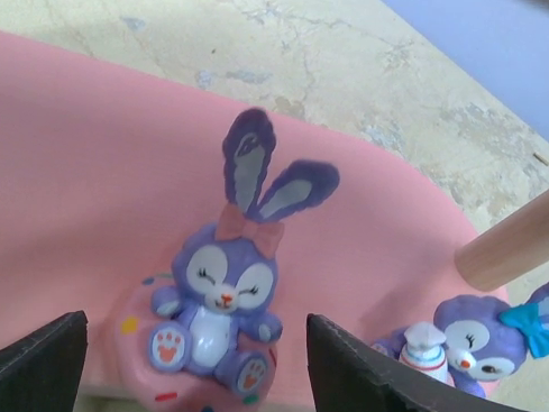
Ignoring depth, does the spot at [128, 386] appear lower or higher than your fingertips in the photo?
Lower.
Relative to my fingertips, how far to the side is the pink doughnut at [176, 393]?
0.6 centimetres left.
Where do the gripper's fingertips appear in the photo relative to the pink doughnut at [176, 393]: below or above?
Above.
